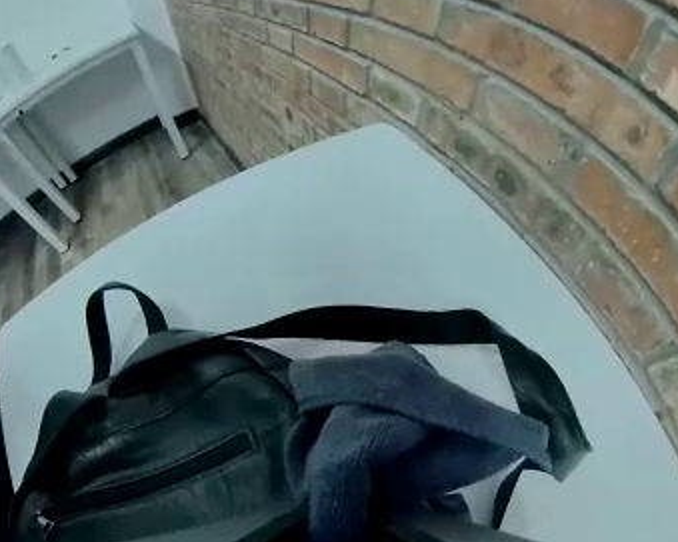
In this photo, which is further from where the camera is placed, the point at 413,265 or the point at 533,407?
the point at 413,265

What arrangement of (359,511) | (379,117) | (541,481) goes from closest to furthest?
(359,511) → (541,481) → (379,117)

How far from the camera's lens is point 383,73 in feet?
1.317

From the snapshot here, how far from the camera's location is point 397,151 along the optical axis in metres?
0.395

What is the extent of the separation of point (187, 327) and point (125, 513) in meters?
0.165

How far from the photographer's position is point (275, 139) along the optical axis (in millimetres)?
915

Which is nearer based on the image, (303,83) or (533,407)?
(533,407)

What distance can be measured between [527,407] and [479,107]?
0.297 metres

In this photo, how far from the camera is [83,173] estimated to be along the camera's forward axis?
1827 mm

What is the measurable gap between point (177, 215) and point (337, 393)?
1.058 ft

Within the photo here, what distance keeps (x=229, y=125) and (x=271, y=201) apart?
128.4 centimetres

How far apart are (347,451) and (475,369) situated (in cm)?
17.6

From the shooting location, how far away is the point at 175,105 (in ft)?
6.057

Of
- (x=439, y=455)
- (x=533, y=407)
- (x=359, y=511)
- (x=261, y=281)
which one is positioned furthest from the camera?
(x=261, y=281)

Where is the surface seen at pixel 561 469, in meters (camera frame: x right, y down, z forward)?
(0.134, 0.108, 0.128)

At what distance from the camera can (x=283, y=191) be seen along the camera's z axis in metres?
0.352

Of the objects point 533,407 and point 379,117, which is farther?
point 379,117

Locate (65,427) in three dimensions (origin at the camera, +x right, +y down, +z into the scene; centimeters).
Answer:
(-19.9, 9.8, 15.0)

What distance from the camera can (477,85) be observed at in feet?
0.948

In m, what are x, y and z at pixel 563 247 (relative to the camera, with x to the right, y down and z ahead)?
(0.224, -0.035, 0.272)

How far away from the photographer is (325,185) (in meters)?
0.356

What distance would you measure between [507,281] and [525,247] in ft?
0.191

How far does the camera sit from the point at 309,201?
13.41 inches
